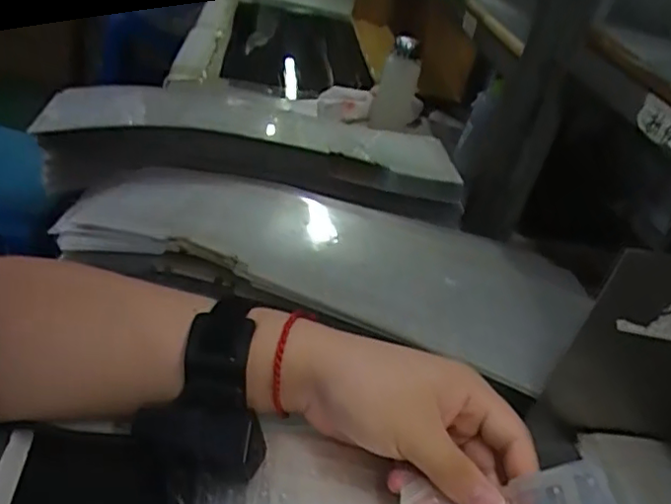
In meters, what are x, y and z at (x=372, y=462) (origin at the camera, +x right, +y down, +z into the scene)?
(0.021, 0.122, 0.361)

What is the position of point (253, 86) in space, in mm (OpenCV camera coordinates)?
(-113, -226, 840)

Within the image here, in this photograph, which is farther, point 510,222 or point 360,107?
point 360,107

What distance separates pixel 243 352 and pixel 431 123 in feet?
2.61

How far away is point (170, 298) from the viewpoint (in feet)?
1.23

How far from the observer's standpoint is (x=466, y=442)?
351 mm

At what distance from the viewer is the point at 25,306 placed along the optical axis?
353 millimetres

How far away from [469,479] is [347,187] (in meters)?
0.34

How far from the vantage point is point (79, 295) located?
366 millimetres

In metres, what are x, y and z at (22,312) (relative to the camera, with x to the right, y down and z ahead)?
(-0.182, 0.035, 0.352)

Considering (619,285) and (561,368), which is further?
(561,368)

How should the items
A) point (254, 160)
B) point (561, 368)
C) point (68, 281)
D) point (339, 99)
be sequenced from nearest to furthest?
1. point (68, 281)
2. point (561, 368)
3. point (254, 160)
4. point (339, 99)

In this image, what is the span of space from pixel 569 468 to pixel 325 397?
12.8cm

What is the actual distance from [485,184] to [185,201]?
0.33 m

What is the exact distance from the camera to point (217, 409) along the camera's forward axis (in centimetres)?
33.8

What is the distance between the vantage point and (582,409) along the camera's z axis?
452mm

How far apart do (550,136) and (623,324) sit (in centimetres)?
26.2

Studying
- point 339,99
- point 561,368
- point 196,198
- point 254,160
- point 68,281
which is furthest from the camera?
point 339,99

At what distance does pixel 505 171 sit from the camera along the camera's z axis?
2.181 feet

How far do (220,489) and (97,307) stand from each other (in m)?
0.13

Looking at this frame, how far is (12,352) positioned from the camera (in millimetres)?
351

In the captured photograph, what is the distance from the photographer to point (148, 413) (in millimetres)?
353
